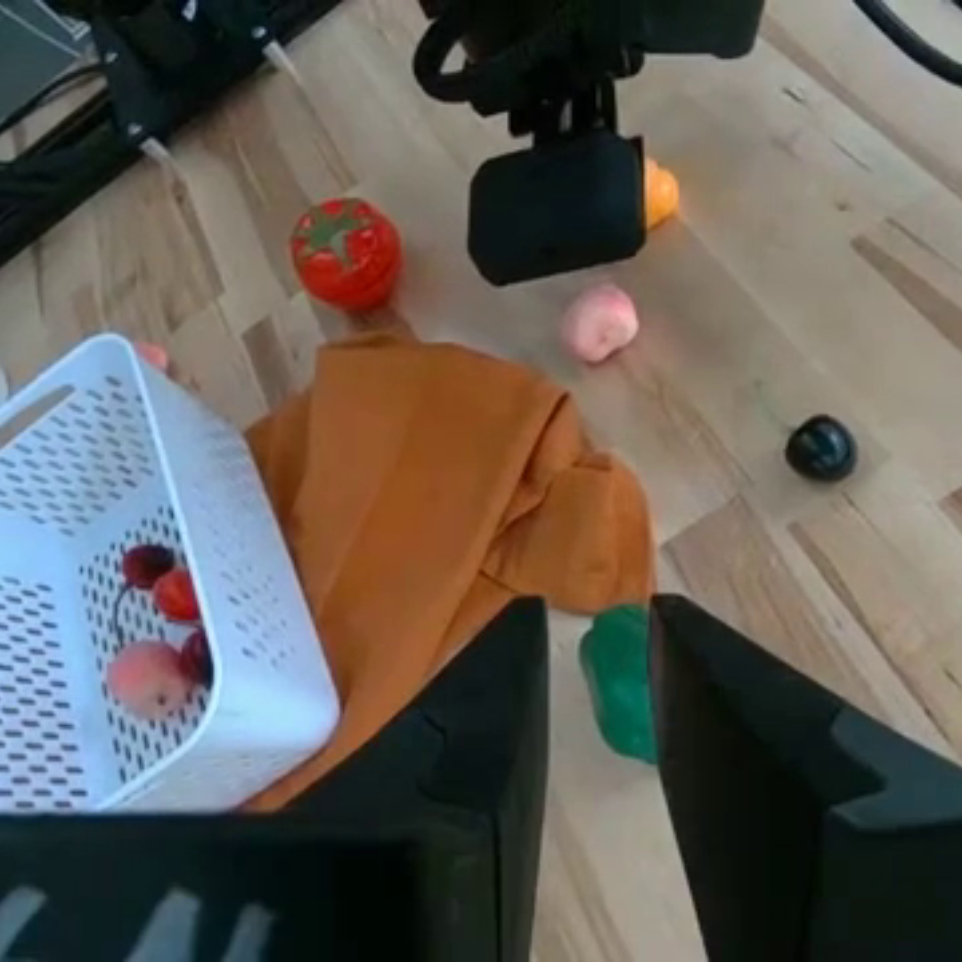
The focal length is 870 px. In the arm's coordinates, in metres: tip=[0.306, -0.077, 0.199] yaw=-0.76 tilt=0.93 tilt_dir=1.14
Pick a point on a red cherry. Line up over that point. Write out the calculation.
Red cherry: at (148, 559)
Spot straight below the gripper: (820, 826)
Error right in the picture ≈ -0.280 m
Error up in the picture ≈ 0.126 m
Picture right, in the arm's axes = (cos(yaw), sin(yaw)) = (cos(-0.76), sin(-0.76)) = (0.725, -0.689)
Picture up, in the arm's axes = (-sin(yaw), cos(yaw)) = (0.689, 0.725)
Move = error right × picture right + error up × picture up = -0.280 × (0.725, -0.689) + 0.126 × (0.689, 0.725) = (-0.116, 0.284) m
Target = tip + move = (0.306, -0.077) + (-0.116, 0.284) = (0.190, 0.207) m
Length of the move = √((-0.116)² + 0.284²) = 0.307 m
Lined up to begin with (within 0.02 m)? 0.307 ≥ 0.02, so no
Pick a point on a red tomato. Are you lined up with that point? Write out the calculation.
Red tomato: at (343, 244)
Spot straight below the gripper: (820, 826)
Error right in the picture ≈ -0.174 m
Error up in the picture ≈ 0.266 m
Picture right, in the arm's axes = (cos(yaw), sin(yaw)) = (cos(-0.76), sin(-0.76)) = (0.725, -0.689)
Picture up, in the arm's axes = (-sin(yaw), cos(yaw)) = (0.689, 0.725)
Move = error right × picture right + error up × picture up = -0.174 × (0.725, -0.689) + 0.266 × (0.689, 0.725) = (0.057, 0.313) m
Target = tip + move = (0.306, -0.077) + (0.057, 0.313) = (0.363, 0.236) m
Length of the move = √(0.057² + 0.313²) = 0.318 m
Lined up (within 0.02 m)? 0.318 ≥ 0.02, so no
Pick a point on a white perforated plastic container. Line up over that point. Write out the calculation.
White perforated plastic container: at (100, 468)
Spot straight below the gripper: (820, 826)
Error right in the picture ≈ -0.306 m
Error up in the picture ≈ 0.171 m
Picture right, in the arm's axes = (cos(yaw), sin(yaw)) = (cos(-0.76), sin(-0.76)) = (0.725, -0.689)
Picture up, in the arm's axes = (-sin(yaw), cos(yaw)) = (0.689, 0.725)
Move = error right × picture right + error up × picture up = -0.306 × (0.725, -0.689) + 0.171 × (0.689, 0.725) = (-0.104, 0.335) m
Target = tip + move = (0.306, -0.077) + (-0.104, 0.335) = (0.202, 0.258) m
Length of the move = √((-0.104)² + 0.335²) = 0.351 m
Lined up to begin with (within 0.02 m)? 0.351 ≥ 0.02, so no
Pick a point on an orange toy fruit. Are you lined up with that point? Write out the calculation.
Orange toy fruit: at (672, 209)
Spot straight below the gripper: (820, 826)
Error right in the picture ≈ -0.022 m
Error up in the picture ≈ 0.267 m
Picture right, in the arm's axes = (cos(yaw), sin(yaw)) = (cos(-0.76), sin(-0.76)) = (0.725, -0.689)
Picture up, in the arm's axes = (-sin(yaw), cos(yaw)) = (0.689, 0.725)
Move = error right × picture right + error up × picture up = -0.022 × (0.725, -0.689) + 0.267 × (0.689, 0.725) = (0.168, 0.209) m
Target = tip + move = (0.306, -0.077) + (0.168, 0.209) = (0.474, 0.132) m
Length of the move = √(0.168² + 0.209²) = 0.268 m
Lined up (within 0.02 m)? 0.268 ≥ 0.02, so no
